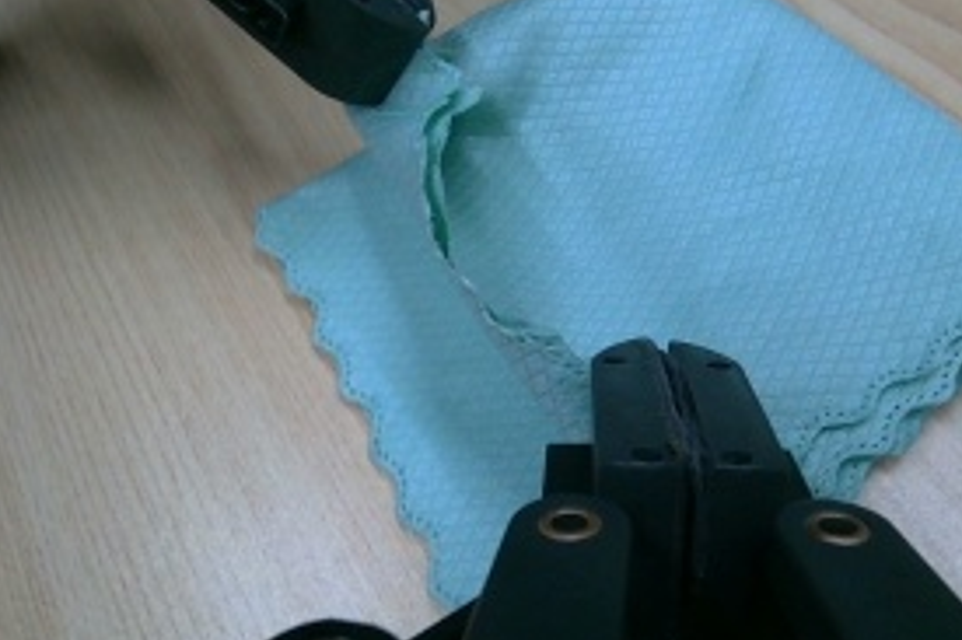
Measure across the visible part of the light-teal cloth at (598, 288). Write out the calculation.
Physical span ≈ 12.4 cm
Endpoints: (365, 405), (944, 116)
Span in pixels = √((944 - 365)² + (405 - 116)²) = 647 px
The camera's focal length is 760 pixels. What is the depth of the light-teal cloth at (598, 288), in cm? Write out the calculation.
Distance = focal length × physical span / span in pixels = 760 × 12.4 / 647 = 14.6 cm
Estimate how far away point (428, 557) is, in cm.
12.6
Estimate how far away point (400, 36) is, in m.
0.133
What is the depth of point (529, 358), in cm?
12.5
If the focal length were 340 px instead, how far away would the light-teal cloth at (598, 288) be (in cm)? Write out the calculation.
Distance = focal length × physical span / span in pixels = 340 × 12.4 / 647 = 6.5 cm
